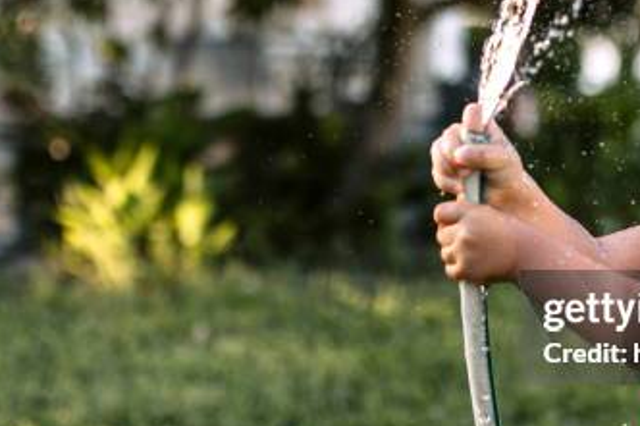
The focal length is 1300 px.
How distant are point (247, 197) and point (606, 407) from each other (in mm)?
3224

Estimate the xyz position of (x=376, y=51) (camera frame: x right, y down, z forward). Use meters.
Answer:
(0.31, -0.89, 7.13)

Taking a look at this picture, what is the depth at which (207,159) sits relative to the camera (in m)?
7.04

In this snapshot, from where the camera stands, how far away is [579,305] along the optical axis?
145 centimetres

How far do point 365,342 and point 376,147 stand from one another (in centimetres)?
224

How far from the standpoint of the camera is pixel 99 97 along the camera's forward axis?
7.56 m

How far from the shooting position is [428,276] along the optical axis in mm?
5941

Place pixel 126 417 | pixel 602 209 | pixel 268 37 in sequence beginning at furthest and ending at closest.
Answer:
1. pixel 268 37
2. pixel 126 417
3. pixel 602 209

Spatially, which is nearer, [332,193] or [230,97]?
[332,193]

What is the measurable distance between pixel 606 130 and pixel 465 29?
650 mm

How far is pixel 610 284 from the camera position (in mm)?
1440

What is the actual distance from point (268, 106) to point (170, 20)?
2.91ft

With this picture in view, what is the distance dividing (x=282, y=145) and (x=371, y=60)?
0.70 m

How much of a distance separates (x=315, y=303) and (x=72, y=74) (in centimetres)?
356

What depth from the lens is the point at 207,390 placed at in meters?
4.13

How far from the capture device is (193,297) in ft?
18.3

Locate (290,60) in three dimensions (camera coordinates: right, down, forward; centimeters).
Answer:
(-20, -100, 854)

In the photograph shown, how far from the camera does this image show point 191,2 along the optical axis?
8354 millimetres

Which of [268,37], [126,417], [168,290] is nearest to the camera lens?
[126,417]

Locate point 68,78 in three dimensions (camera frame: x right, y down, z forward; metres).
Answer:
(-1.58, -0.85, 8.29)

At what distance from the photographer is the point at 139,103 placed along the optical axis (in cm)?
728

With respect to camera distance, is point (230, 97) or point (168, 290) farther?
point (230, 97)

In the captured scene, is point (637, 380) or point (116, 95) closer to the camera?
point (637, 380)
